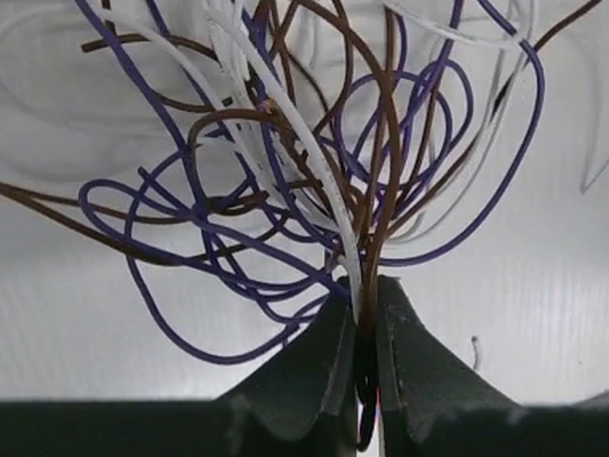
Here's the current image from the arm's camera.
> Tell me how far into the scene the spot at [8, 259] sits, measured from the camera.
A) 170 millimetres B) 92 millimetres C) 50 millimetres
A
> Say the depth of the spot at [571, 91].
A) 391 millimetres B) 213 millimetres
B
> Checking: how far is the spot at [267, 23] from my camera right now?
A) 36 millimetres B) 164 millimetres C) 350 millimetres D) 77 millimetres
B
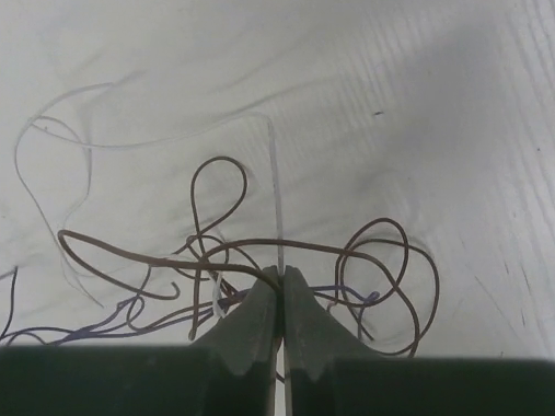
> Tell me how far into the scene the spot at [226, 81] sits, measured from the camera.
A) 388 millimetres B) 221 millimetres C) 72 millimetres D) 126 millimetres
B
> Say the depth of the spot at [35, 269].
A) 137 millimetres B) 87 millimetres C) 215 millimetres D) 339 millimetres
D
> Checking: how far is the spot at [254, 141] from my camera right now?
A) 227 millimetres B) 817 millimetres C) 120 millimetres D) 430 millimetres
A
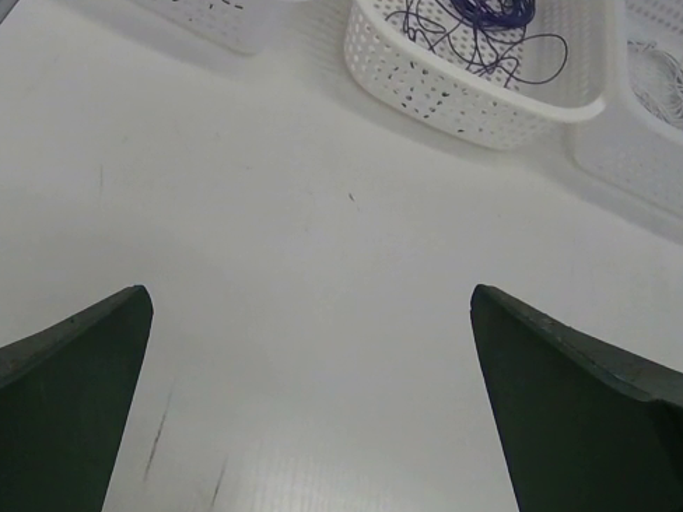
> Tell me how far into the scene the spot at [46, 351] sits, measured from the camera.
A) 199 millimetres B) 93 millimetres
B
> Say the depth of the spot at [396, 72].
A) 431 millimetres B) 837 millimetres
A
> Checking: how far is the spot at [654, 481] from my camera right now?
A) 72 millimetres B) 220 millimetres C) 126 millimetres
A
